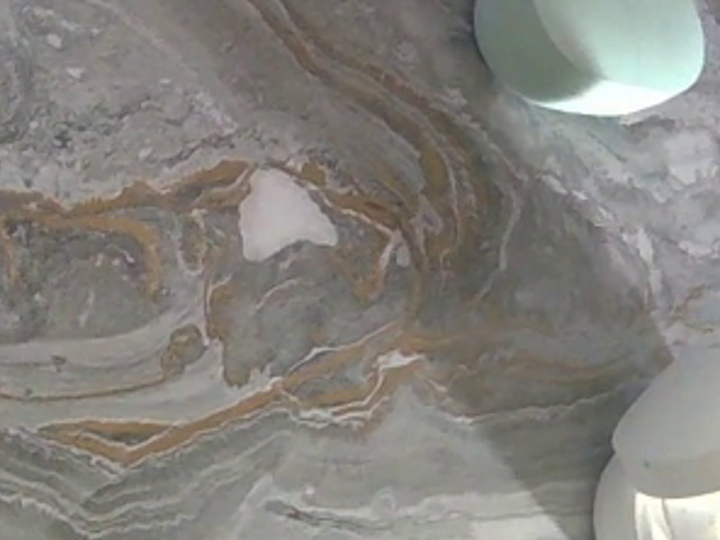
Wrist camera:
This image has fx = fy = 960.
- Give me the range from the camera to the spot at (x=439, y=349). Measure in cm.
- I'd estimate 20.3cm.
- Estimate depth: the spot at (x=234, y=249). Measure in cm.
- That's 18.0cm.
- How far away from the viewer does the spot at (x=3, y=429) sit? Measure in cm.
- It's 15.1cm away.
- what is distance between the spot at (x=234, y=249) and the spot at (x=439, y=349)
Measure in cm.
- Roughly 5.0cm.
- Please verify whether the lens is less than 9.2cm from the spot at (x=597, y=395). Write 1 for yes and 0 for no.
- 0
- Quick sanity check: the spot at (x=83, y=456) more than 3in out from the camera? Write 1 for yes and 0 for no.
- 1
